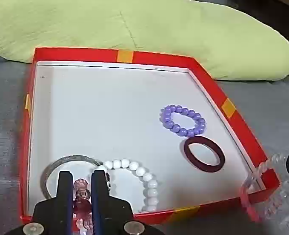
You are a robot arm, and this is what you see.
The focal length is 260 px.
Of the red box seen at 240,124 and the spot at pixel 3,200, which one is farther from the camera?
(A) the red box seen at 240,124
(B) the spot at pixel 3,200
(A)
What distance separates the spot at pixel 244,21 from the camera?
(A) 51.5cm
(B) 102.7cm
(A)
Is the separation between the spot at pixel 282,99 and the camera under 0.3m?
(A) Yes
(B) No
(B)
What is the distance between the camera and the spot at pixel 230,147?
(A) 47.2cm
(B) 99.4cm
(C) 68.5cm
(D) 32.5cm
(D)
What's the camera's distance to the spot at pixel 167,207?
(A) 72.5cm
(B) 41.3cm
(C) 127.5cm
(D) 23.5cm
(D)
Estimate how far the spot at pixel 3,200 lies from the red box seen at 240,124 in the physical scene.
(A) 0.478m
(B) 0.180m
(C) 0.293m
(C)
